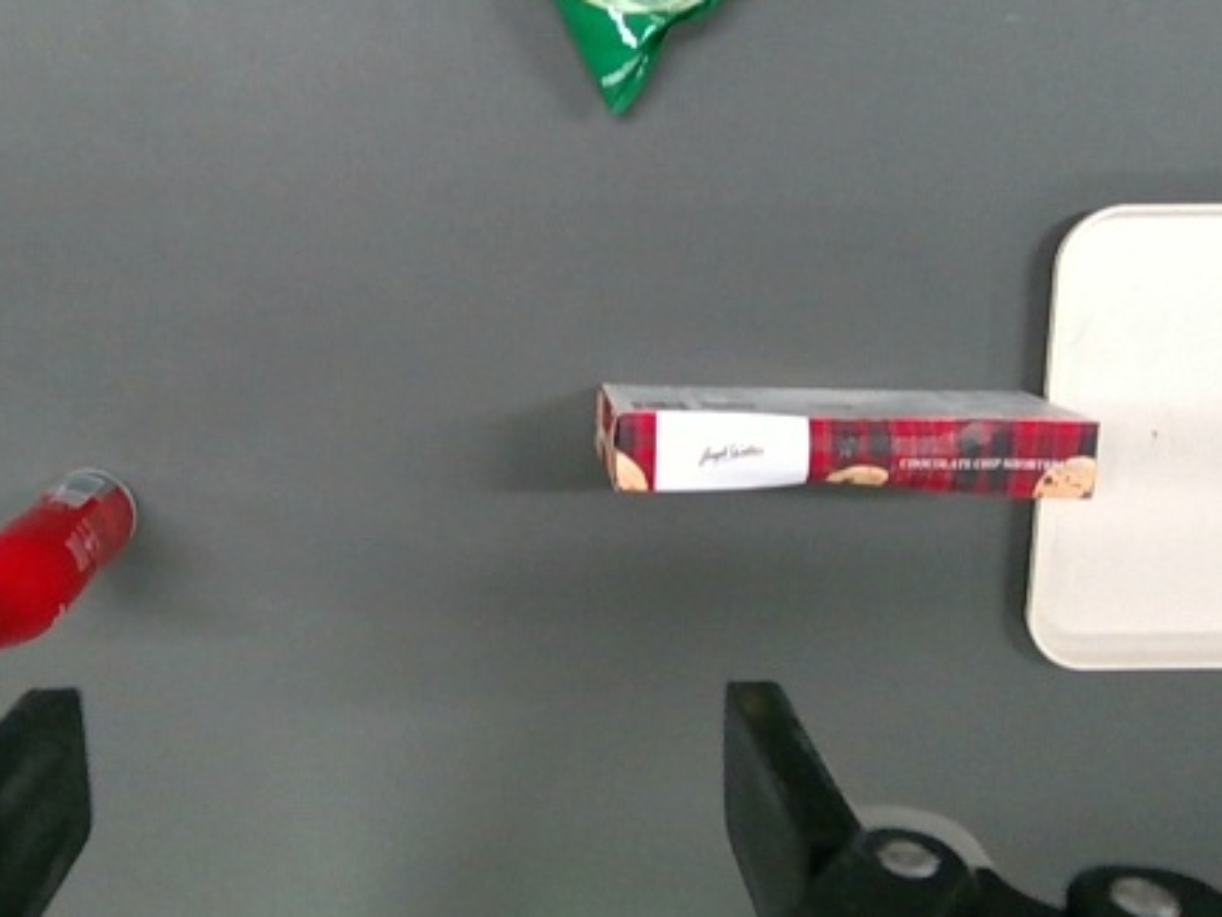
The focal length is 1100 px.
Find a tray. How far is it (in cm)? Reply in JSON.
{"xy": [1220, 437], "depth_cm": 60.9}
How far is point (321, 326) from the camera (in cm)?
60.2
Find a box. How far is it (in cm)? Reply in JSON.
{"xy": [844, 442], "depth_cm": 52.0}
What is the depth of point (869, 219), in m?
0.591
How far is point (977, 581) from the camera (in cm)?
62.5
